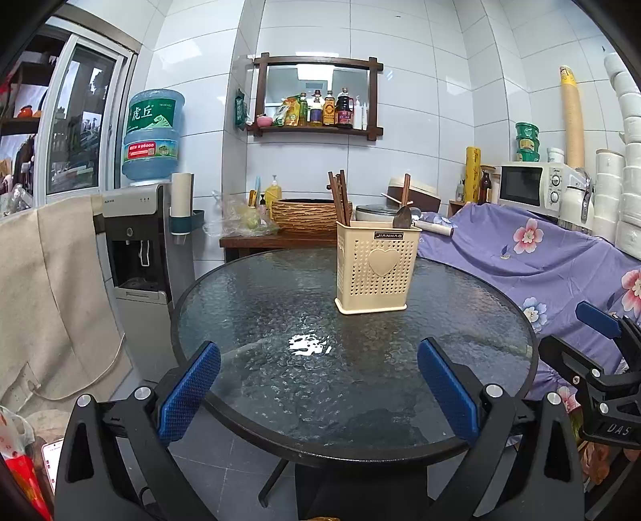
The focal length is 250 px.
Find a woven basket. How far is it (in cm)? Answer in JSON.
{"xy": [309, 215], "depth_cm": 101.0}
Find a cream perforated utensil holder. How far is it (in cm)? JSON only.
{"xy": [376, 269], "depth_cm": 41.3}
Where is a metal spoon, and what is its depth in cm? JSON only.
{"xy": [402, 219], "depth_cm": 42.7}
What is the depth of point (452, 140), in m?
1.290
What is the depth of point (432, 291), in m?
0.542
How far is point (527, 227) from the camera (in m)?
0.753
